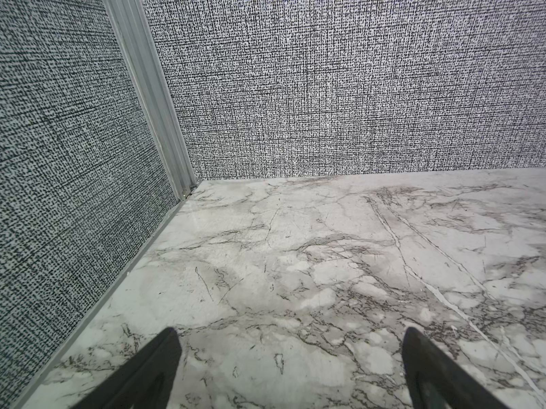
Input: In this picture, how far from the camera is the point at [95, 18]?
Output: It's 14.3 in away.
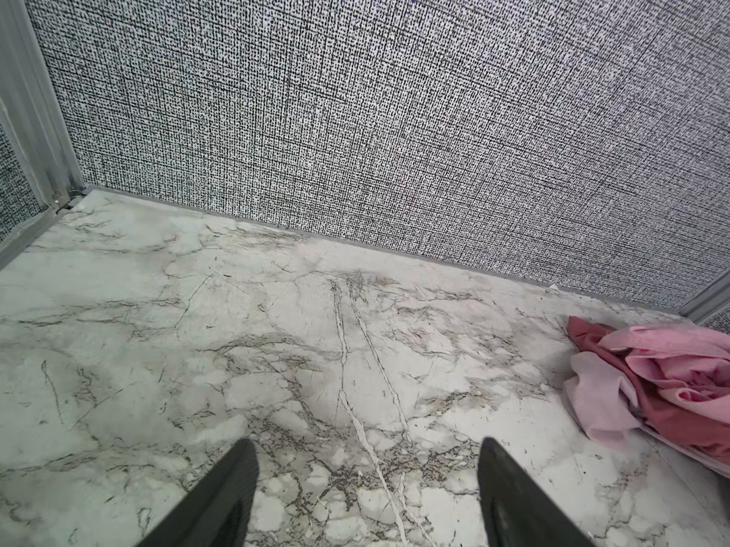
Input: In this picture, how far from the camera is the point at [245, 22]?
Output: It's 13.6 in away.
